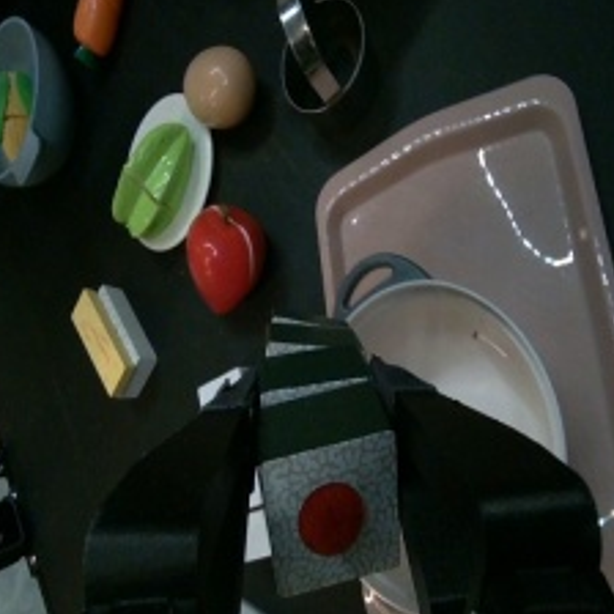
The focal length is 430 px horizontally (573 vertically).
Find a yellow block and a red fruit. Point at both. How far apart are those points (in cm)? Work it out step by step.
Yellow block: at (111, 363), depth ~ 35.7 cm
Red fruit: at (226, 248), depth ~ 29.2 cm
Difference in the image plane ~ 12.3 cm
Depth difference = 35.7 - 29.2 = 6.5 cm
Distance = sqrt(difference in the image plane**2 + depth difference**2) = sqrt(12.3**2 + 6.5**2) = 13.9 cm
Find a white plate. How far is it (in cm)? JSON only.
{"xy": [174, 108], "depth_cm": 37.1}
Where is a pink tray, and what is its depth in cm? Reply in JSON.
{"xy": [494, 195], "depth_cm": 24.6}
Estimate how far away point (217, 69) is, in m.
0.308
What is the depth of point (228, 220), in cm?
29.6
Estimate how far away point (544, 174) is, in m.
0.234
